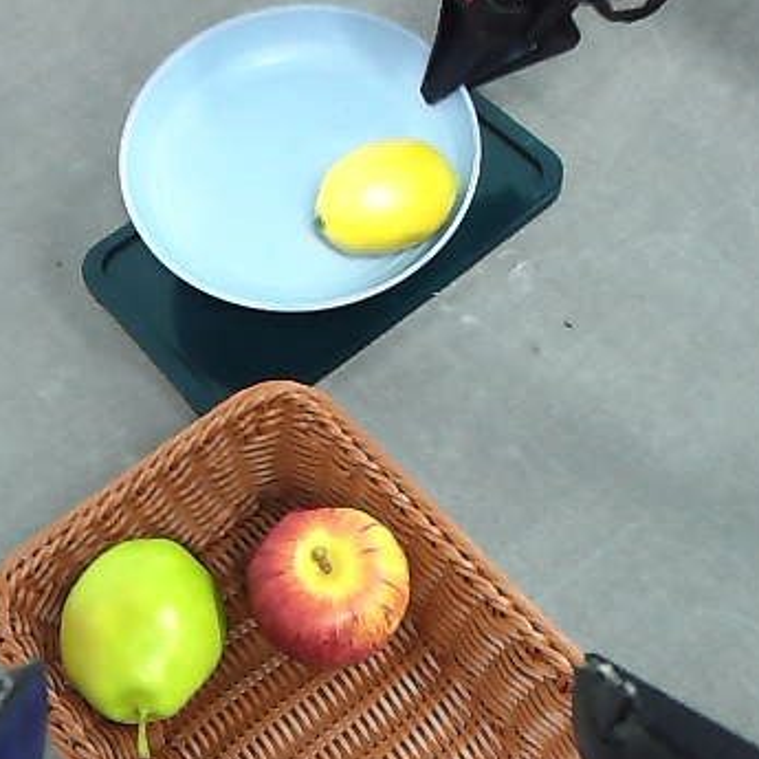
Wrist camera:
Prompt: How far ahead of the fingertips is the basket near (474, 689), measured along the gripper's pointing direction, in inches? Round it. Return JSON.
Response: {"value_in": 12}

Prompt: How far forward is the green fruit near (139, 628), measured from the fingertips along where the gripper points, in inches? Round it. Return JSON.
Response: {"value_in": 11}

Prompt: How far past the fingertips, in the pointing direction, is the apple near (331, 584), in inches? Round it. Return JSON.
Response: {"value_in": 11}

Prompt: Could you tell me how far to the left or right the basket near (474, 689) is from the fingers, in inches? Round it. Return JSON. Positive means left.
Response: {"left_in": -3}

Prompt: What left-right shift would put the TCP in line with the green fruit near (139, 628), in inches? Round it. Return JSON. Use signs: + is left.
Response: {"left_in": 3}

